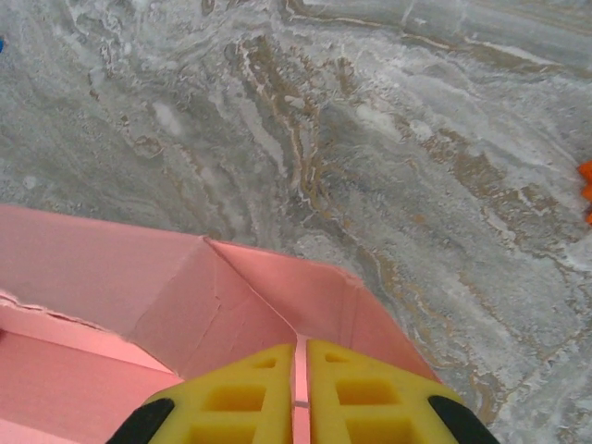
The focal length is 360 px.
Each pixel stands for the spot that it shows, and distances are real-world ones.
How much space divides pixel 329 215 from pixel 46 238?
174 mm

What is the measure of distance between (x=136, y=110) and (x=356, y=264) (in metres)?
0.202

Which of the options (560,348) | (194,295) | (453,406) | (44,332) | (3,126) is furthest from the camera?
(3,126)

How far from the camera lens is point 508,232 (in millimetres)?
243

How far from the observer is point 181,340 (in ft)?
0.318

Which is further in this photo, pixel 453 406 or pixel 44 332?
pixel 44 332

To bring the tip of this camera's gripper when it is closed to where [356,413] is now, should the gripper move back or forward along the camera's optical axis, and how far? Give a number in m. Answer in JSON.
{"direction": "back", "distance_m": 0.034}

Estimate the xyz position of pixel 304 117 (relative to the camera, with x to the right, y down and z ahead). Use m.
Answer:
(0.006, -0.078, 0.266)

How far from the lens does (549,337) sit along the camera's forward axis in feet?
0.754

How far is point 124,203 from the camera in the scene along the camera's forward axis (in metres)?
0.263

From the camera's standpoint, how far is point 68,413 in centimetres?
15.8

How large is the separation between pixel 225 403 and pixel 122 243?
0.058m

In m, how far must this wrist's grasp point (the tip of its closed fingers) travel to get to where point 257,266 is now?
0.032

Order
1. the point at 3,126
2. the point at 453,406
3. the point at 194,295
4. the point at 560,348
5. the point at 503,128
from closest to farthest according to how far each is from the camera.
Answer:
1. the point at 453,406
2. the point at 194,295
3. the point at 560,348
4. the point at 503,128
5. the point at 3,126

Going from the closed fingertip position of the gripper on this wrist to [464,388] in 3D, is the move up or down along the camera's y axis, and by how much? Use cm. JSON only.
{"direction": "down", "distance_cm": 7.0}

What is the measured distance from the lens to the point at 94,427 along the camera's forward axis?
15.3 centimetres

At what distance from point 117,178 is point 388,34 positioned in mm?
231

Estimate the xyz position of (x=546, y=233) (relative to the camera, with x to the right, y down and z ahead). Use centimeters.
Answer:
(16.8, 0.7, 24.1)

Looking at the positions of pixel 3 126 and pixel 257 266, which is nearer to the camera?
pixel 257 266

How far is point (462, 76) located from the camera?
0.864 feet

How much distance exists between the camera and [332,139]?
0.261 m

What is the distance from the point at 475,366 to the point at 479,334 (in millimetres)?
20

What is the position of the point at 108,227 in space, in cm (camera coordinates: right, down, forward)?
(-5.8, 0.1, 11.1)

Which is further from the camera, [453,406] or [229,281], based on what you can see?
[229,281]

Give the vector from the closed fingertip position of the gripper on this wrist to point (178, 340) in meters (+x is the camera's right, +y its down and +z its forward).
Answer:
(-0.033, -0.004, 0.003)

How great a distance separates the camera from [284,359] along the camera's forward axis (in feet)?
0.261

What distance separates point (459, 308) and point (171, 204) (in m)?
0.211
